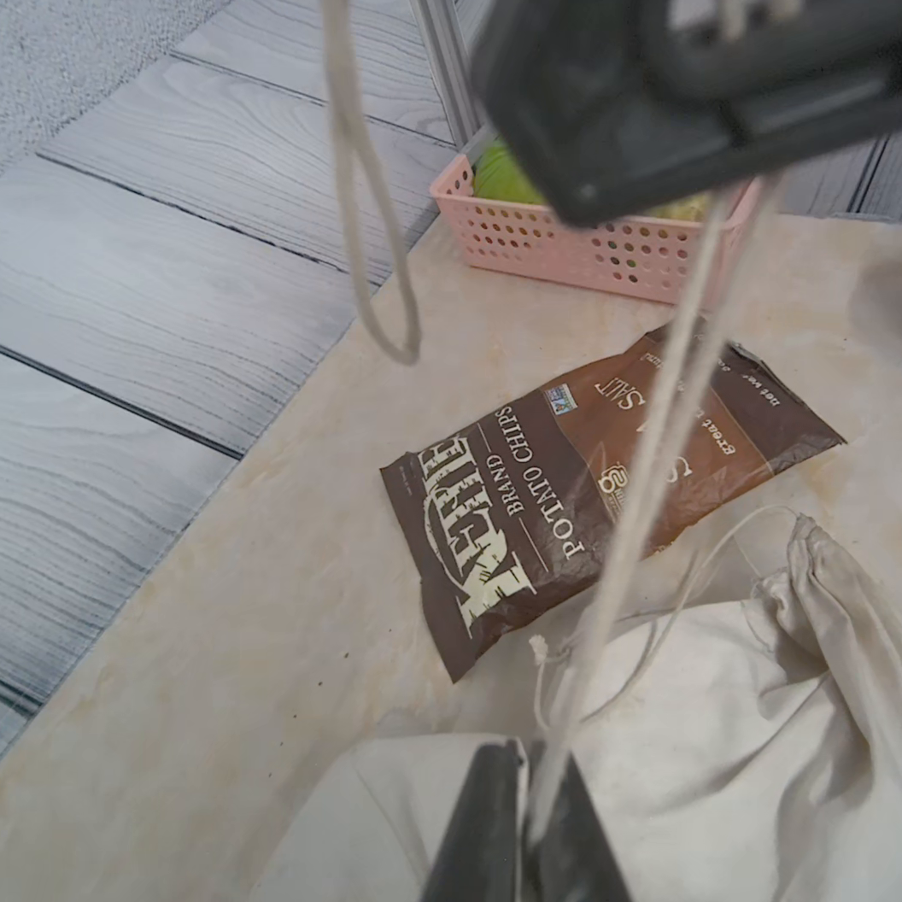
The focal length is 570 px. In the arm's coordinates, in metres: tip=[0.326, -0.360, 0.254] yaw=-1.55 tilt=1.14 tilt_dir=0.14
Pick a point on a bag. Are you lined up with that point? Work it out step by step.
Bag: pixel (774, 694)
Spot straight below the gripper: (623, 857)
Gap right in the image ≈ 0.074 m
Gap up in the image ≈ 0.048 m
Image right, in the arm's axes = (cos(yaw), sin(yaw)) = (cos(-1.55), sin(-1.55)) = (0.021, -1.000)
Image up, in the arm's axes = (-sin(yaw), cos(yaw)) = (1.000, 0.021)
Move = gap right × image right + gap up × image up = 0.074 × (0.021, -1.000) + 0.048 × (1.000, 0.021) = (0.050, -0.073) m
Goal = tip + move = (0.326, -0.360) + (0.050, -0.073) = (0.376, -0.433) m
Distance to move = √(0.050² + (-0.073)²) = 0.088 m
Lined up (within 0.02 m)? 0.088 ≥ 0.02, so no
